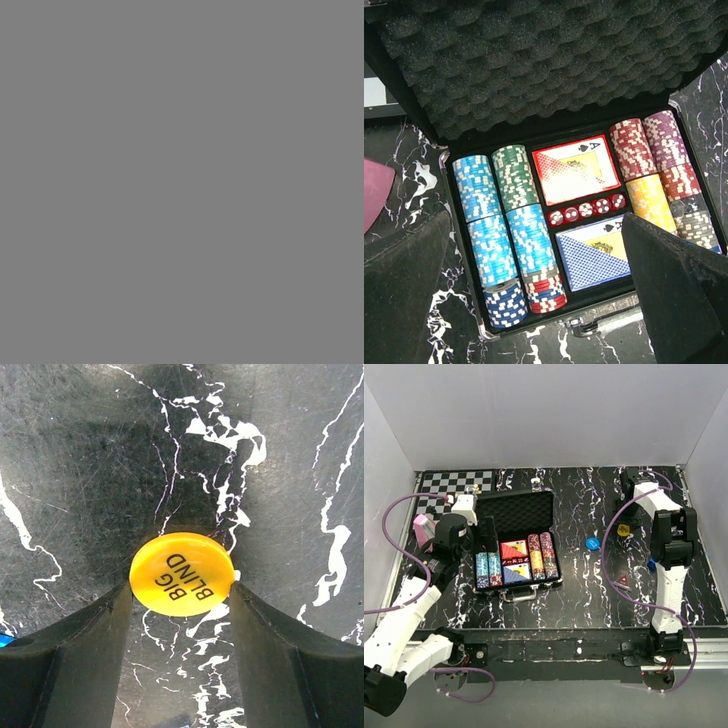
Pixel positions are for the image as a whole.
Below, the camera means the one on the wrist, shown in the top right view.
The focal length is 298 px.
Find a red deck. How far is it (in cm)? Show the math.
Pixel: (577, 168)
Opposite edges: (539, 179), (611, 159)
Apparent span = √((611 − 539)² + (179 − 159)²) = 75 px
Actual span ≈ 8.9 cm
Distance from the camera = focal length × actual span / apparent span = 298 × 8.9 / 75 = 35.4 cm
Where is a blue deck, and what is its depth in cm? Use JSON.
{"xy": [593, 258], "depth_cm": 32.6}
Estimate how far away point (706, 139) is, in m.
0.404
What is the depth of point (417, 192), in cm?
35.0
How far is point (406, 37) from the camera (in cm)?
17.1
